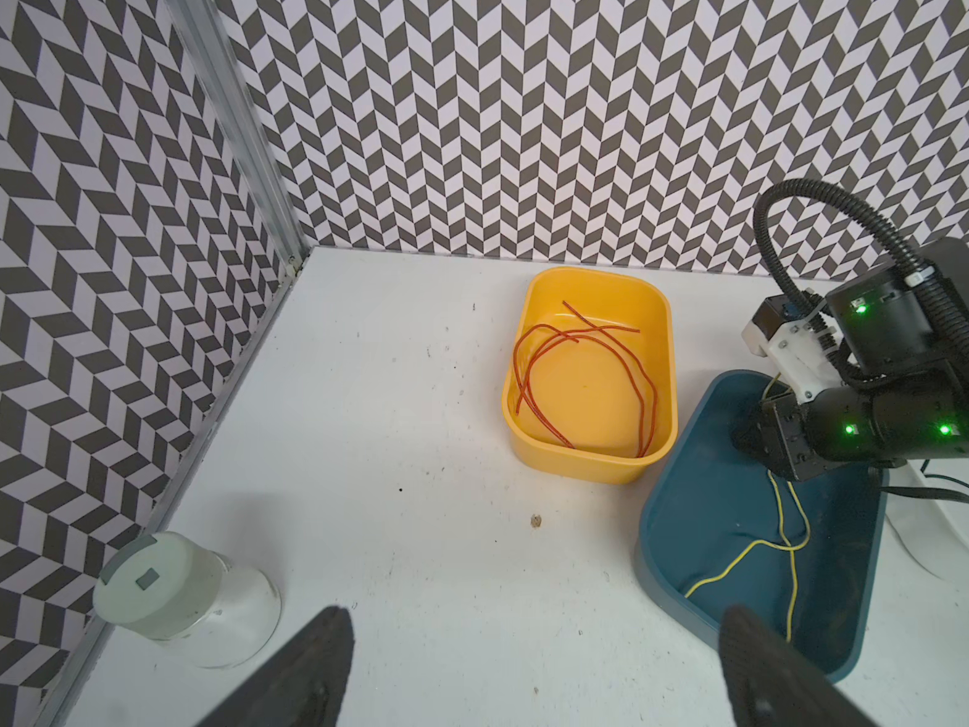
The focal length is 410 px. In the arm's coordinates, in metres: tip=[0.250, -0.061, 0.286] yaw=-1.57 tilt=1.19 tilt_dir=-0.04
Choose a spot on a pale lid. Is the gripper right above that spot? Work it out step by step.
Pale lid: at (170, 583)
Where the gripper would land: below the image
Offset right in the image ≈ -0.198 m
Offset up in the image ≈ 0.063 m
Image right, in the arm's axes = (cos(yaw), sin(yaw)) = (cos(-1.57), sin(-1.57)) = (0.001, -1.000)
Image up, in the arm's axes = (-sin(yaw), cos(yaw)) = (1.000, 0.001)
Move = offset right × image right + offset up × image up = -0.198 × (0.001, -1.000) + 0.063 × (1.000, 0.001) = (0.063, 0.198) m
Target = tip + move = (0.250, -0.061) + (0.063, 0.198) = (0.313, 0.137) m
Distance to move = √(0.063² + 0.198²) = 0.208 m
Lined up (within 0.02 m)? 0.208 ≥ 0.02, so no
